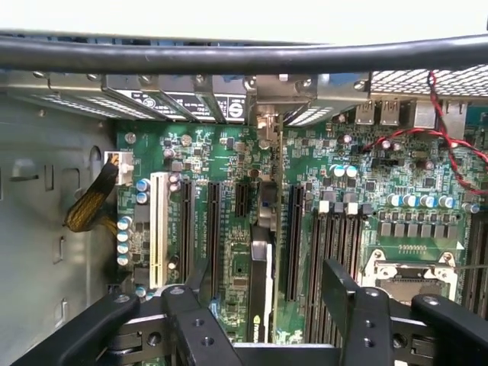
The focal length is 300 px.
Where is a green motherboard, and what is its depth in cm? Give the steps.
Position in the image: (217, 164)
Opposite edges: (130, 232), (469, 232)
Size in the image = 469 - 130 = 339 px
True size ~ 26.4 cm
Distance = focal length * true size / size in the image = 300 * 26.4 / 339 = 23.4 cm
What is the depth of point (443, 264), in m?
0.232
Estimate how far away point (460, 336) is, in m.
0.082
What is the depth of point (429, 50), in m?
0.071
